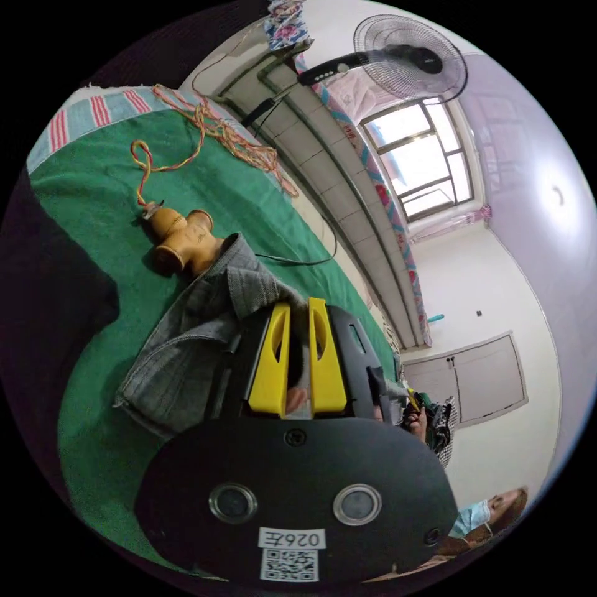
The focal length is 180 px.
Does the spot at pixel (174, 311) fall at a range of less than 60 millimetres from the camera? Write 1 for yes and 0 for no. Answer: 0
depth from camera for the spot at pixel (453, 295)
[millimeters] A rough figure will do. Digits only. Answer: 2128
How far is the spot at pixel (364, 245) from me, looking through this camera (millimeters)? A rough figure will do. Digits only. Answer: 1150
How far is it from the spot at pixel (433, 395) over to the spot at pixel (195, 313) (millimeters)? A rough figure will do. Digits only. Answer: 2621
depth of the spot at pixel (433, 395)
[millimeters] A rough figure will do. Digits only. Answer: 1669
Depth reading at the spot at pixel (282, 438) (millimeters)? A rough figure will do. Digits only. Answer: 46
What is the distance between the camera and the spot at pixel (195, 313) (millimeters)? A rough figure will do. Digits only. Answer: 147
